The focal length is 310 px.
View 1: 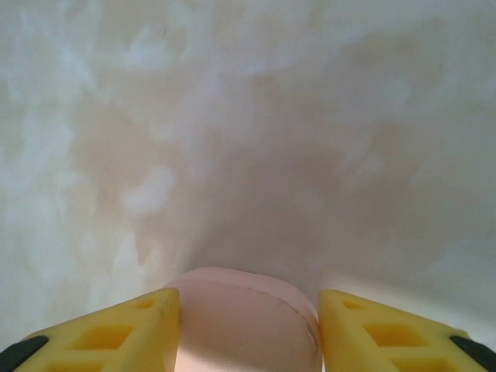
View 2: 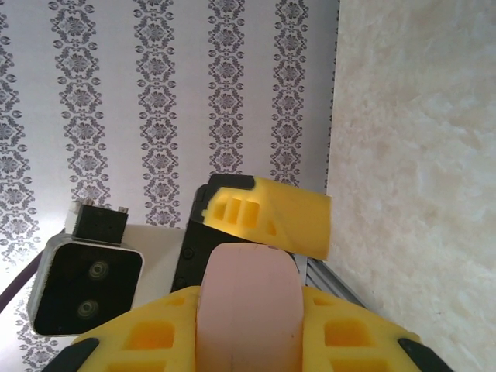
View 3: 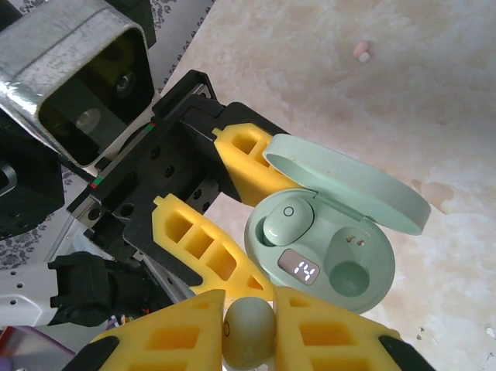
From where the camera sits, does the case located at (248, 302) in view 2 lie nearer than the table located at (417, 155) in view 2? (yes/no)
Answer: Yes.
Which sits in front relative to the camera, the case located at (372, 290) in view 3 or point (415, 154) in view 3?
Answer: The case located at (372, 290) in view 3 is closest.
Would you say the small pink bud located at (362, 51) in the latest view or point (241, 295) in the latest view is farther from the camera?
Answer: Looks like the small pink bud located at (362, 51) in the latest view.
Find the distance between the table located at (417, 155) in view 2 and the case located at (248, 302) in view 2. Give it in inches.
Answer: About 15.6 inches apart.
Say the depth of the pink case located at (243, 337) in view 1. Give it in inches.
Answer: 3.6 inches or so.
